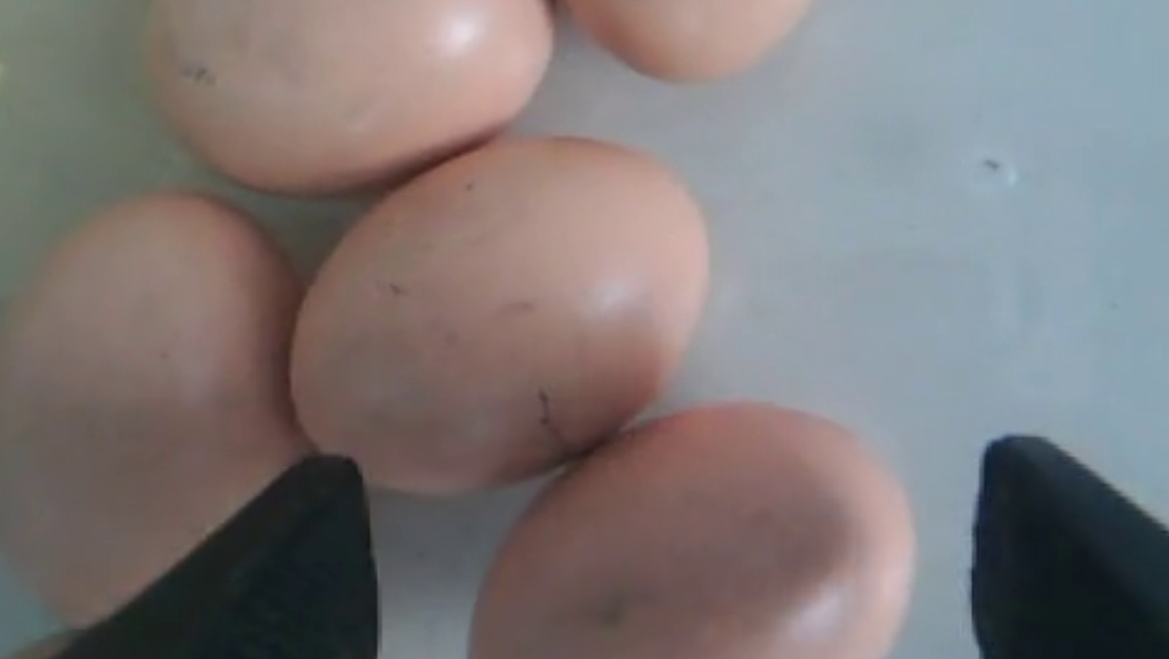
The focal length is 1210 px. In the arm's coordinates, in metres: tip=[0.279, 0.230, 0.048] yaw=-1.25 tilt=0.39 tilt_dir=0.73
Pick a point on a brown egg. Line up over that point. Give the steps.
Brown egg: at (696, 615)
Where the gripper would land: (698, 482)
Gap right in the picture: about 0.001 m
Gap up in the picture: about -0.013 m
Picture right, in the arm's axes = (cos(yaw), sin(yaw)) = (cos(-1.25), sin(-1.25)) = (0.315, -0.949)
Picture up, in the arm's axes = (-sin(yaw), cos(yaw)) = (0.949, 0.315)
Move = gap right * picture right + gap up * picture up = 0.001 * (0.315, -0.949) + (-0.013) * (0.949, 0.315) = (-0.012, -0.005) m
Goal = tip + move = (0.279, 0.230) + (-0.012, -0.005) = (0.267, 0.225) m
Distance to move = sqrt((-0.012)^2 + (-0.005)^2) = 0.013 m
Already lined up (within 0.02 m)? 0.013 < 0.02, so yes
